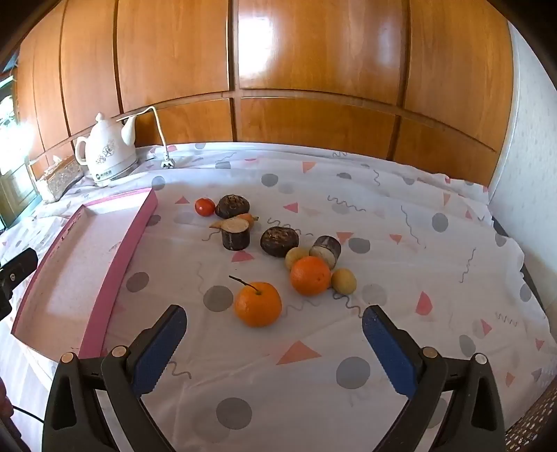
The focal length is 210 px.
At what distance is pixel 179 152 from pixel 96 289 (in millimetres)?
422

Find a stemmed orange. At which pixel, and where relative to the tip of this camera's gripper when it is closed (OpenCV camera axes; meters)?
[257, 304], offset (-0.015, 0.015, 0.043)

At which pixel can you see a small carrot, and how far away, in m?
[249, 217], 0.281 m

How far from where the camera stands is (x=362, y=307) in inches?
7.99

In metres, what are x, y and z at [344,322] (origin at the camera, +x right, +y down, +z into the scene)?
(0.068, 0.077, 0.190)

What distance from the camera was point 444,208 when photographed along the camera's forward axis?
13.32 inches

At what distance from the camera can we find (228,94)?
0.417 meters

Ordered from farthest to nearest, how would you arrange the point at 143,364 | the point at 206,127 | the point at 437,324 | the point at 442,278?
the point at 206,127 > the point at 442,278 > the point at 437,324 > the point at 143,364

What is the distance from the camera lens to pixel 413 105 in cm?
34.0

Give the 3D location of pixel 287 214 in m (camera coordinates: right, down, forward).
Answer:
(0.020, -0.043, 0.321)

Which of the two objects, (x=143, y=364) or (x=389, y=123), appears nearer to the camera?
(x=143, y=364)

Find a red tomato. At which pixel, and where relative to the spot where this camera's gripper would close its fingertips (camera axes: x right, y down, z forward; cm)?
(204, 206), offset (-10.3, -9.0, 17.2)

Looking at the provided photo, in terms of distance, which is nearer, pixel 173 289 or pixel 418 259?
pixel 173 289

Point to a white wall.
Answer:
[522,139]

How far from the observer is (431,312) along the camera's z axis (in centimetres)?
18.9

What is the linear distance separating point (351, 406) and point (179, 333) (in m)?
0.144

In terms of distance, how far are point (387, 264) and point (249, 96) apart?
1.499 ft

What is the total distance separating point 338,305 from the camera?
20.5cm

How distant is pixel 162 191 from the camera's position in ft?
1.199

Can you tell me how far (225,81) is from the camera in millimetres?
387

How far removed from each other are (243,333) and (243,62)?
51.8cm
